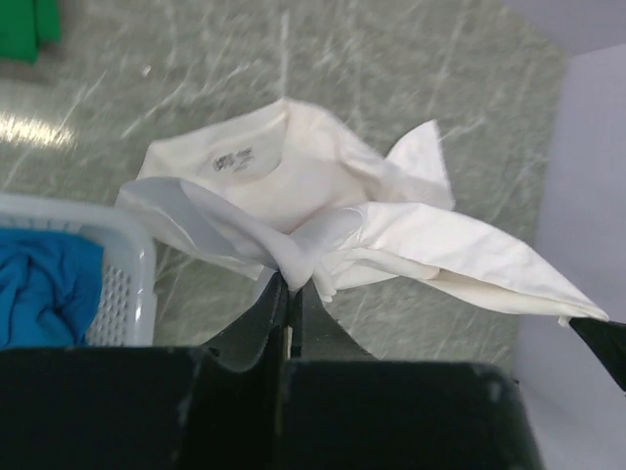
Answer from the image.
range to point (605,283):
72.1cm.
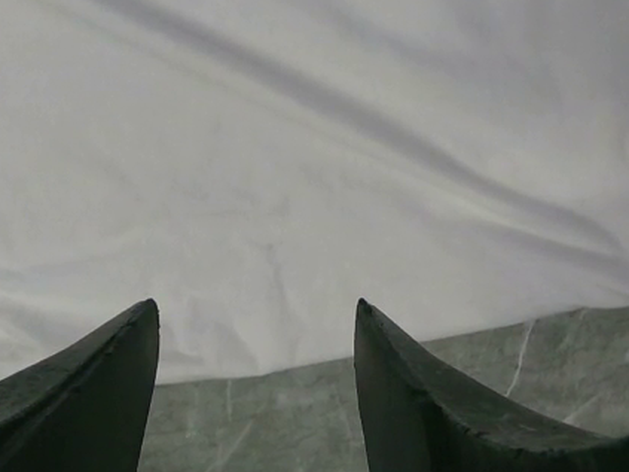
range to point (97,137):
34.0cm.
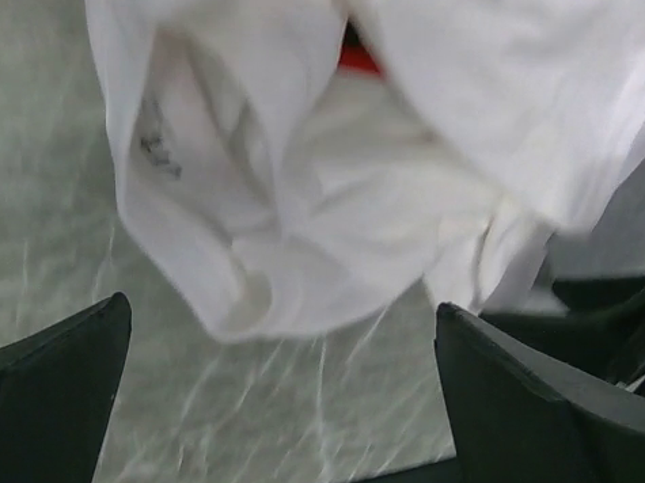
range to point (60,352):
10.5cm.
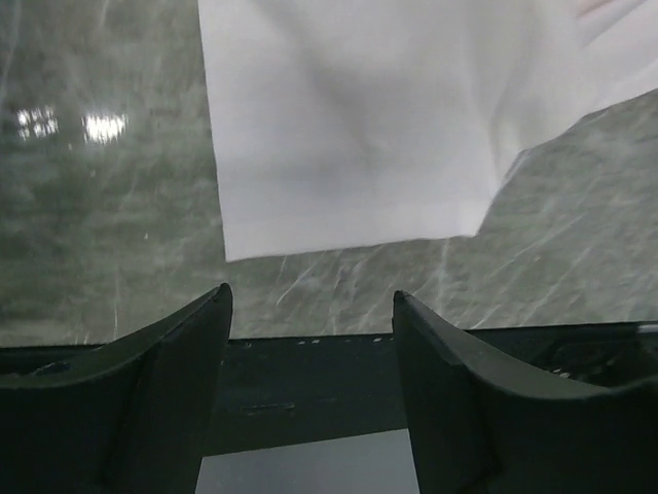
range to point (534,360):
40.1cm.
